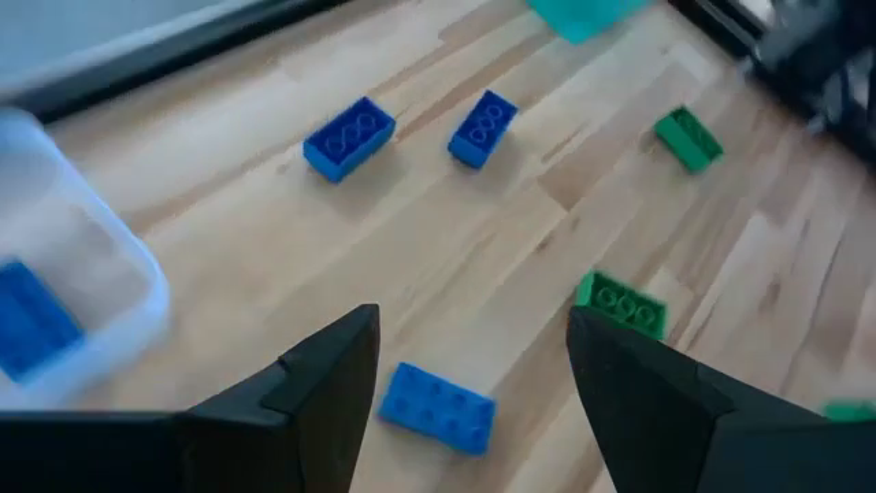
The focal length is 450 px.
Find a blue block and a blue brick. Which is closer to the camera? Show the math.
Blue block: at (427, 404), depth ≈ 25.8 cm
Blue brick: at (475, 138), depth ≈ 35.0 cm
Comparison: 25.8 < 35.0
Closer: blue block
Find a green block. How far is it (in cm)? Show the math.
Location: (634, 310)
Edges: (581, 285), (664, 323)
Span in the image = √((664 − 581)² + (323 − 285)²) = 91 px
Physical span ≈ 6.9 cm
Depth = focal length × physical span / span in the image = 450 × 6.9 / 91 = 34.1 cm
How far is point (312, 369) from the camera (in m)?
0.07
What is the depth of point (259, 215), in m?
0.30
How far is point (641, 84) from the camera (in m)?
0.48
